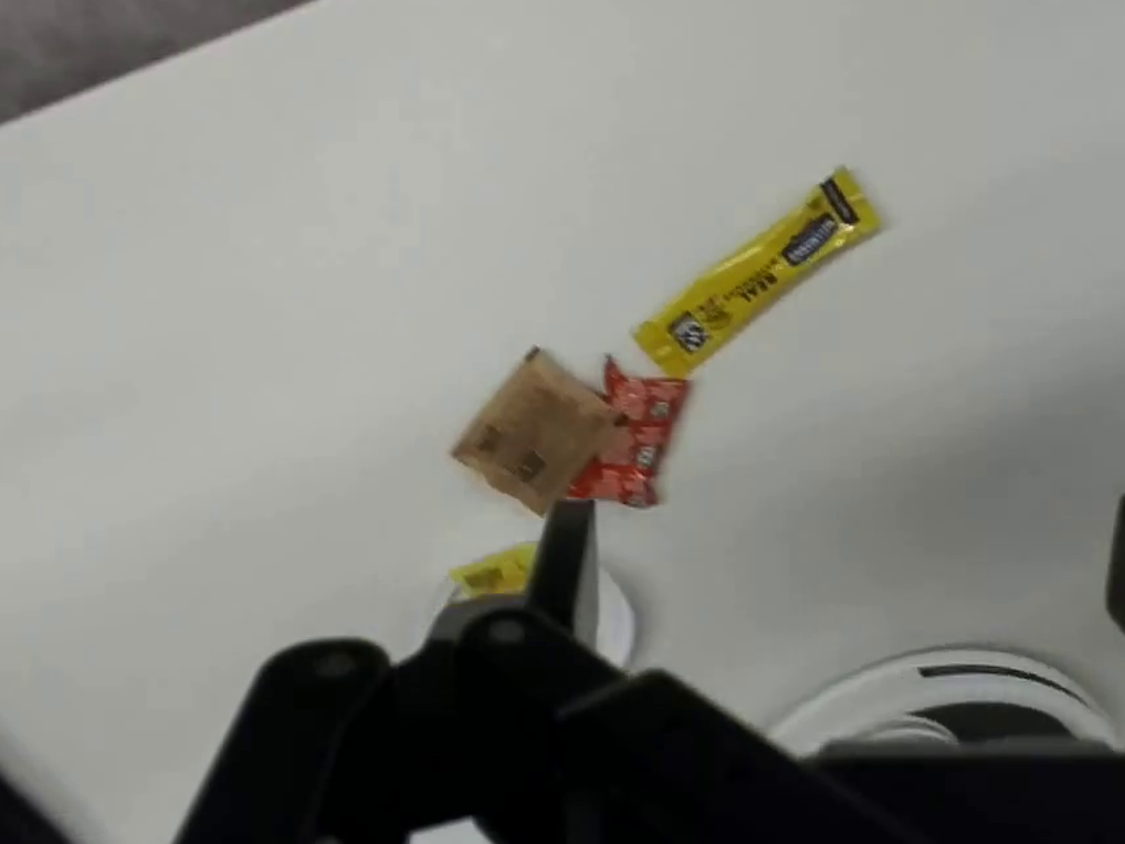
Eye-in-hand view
Looking at the picture, what's the actual width of the tan packet seen at <546, 425>? Roughly is fine. 5 cm
How far is the yellow packet seen at <832, 222> away from the tan packet seen at <546, 425>? Roughly is fine. 14 cm
How far back from the lens is the tan packet seen at <546, 425>? Roughly is fine. 40 cm
camera to the yellow packet seen at <832, 222> distance pls
Roughly is fine. 38 cm
